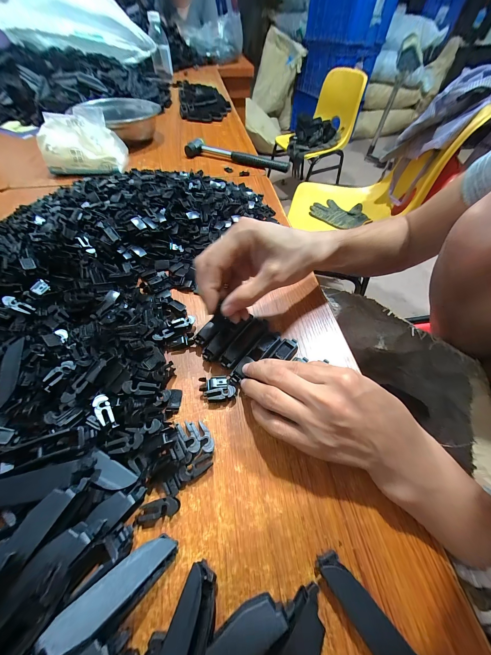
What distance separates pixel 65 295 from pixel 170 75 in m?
1.192

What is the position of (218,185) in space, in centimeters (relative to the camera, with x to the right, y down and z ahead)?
(-4.8, -25.0, 39.8)

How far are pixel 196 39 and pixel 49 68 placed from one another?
95.9 cm

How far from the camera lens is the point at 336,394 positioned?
0.489 feet

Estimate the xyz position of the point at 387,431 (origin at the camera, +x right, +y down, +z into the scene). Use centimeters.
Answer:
(9.4, 6.9, 14.9)

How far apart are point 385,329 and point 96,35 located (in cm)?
126.7

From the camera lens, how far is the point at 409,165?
69.6 cm

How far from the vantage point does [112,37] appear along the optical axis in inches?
30.28

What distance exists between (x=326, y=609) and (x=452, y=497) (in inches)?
4.22

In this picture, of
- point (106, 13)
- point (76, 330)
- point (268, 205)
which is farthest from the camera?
point (106, 13)

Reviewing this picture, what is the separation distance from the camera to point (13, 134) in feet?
1.919

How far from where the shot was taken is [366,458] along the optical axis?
15.1 centimetres

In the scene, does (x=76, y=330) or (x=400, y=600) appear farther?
(x=76, y=330)

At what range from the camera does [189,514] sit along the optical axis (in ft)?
0.549

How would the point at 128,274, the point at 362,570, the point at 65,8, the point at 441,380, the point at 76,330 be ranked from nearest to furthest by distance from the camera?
1. the point at 362,570
2. the point at 76,330
3. the point at 128,274
4. the point at 441,380
5. the point at 65,8

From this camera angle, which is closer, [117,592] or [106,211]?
[117,592]

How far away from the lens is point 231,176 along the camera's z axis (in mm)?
463

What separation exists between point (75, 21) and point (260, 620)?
140.4 centimetres

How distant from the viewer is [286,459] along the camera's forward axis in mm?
187

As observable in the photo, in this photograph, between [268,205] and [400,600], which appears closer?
[400,600]

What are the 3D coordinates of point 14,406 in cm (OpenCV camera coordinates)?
(-18.6, 6.4, 18.2)

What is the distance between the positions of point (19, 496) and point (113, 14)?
136.3 centimetres

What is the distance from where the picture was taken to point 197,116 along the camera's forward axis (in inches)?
25.63
